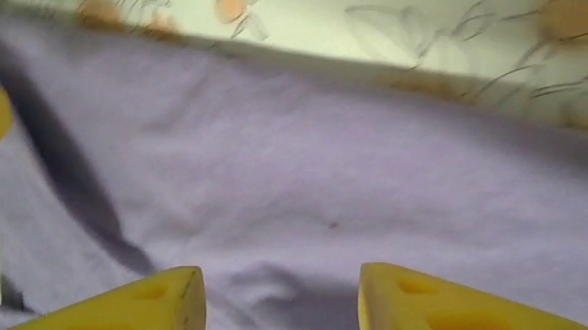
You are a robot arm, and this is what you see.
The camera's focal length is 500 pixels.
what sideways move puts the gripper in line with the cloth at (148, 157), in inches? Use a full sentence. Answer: The horizontal offset in the image from the tool tip to the cloth is 2 inches to the left.
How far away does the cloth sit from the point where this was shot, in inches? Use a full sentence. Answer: The range from the camera to the cloth is 8 inches.
